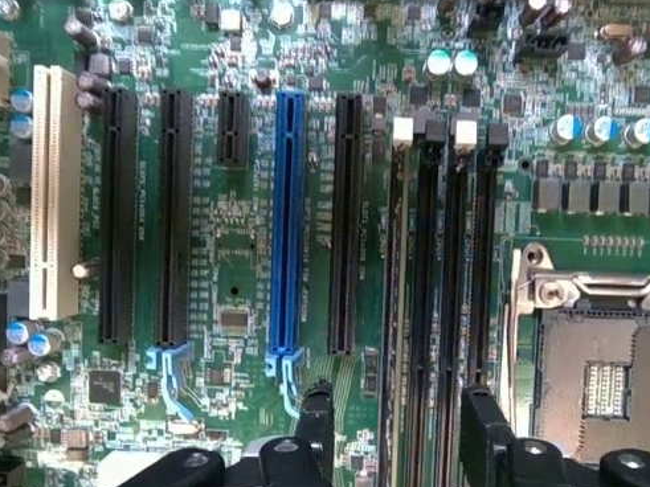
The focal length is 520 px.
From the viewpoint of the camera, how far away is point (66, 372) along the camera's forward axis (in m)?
0.197

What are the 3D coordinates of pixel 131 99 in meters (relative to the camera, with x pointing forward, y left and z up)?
(0.188, 0.068, 0.051)

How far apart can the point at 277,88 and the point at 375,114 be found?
3.7cm

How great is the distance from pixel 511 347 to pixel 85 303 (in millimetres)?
156

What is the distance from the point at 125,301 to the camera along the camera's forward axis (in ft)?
0.621

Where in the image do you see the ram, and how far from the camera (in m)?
(396, 303), 0.184 m

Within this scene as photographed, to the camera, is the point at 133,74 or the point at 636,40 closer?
the point at 636,40

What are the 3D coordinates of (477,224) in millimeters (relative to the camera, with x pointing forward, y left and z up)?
(181, -54, 7)

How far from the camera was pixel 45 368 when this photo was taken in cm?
19.5

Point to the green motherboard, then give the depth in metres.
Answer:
[237,264], 0.191 metres

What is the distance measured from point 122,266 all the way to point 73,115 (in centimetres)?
5.5

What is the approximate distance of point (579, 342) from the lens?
0.587ft

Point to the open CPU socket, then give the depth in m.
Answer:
[614, 369], 0.178 m

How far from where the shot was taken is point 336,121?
18.0 cm

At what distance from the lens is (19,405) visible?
19.7 centimetres

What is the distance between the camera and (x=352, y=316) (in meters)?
0.183

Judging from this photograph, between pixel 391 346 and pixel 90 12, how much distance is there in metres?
0.162

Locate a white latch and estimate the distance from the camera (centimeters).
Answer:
(403,131), 16.8 centimeters

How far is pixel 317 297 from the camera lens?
18.9cm
